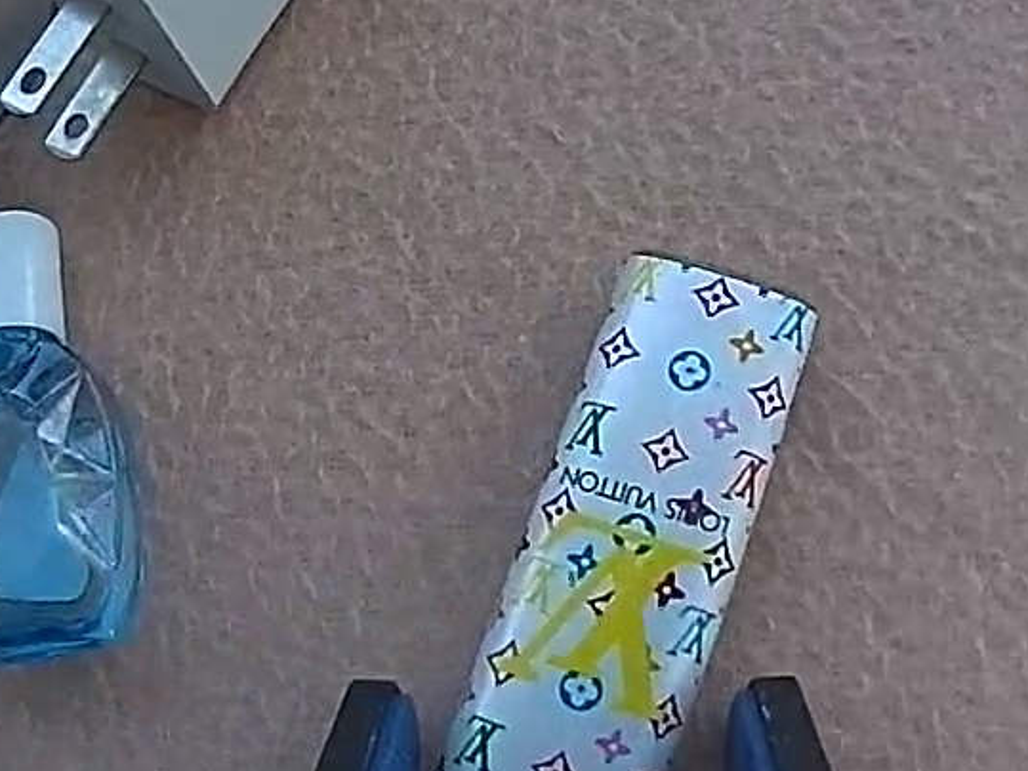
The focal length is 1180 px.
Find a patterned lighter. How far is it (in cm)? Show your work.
Location: (561, 741)
Endpoints: (501, 596), (705, 665)
Size in pixels = √((705 - 501)² + (665 - 596)²) = 215 px
Physical size ≈ 2.1 cm
Distance = focal length · physical size / size in pixels = 1180 · 2.1 / 215 = 11.5 cm
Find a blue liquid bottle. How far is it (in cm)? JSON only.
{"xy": [20, 500], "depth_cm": 12.4}
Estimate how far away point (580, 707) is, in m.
0.110
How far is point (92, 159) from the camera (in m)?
0.148
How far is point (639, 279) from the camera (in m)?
0.127
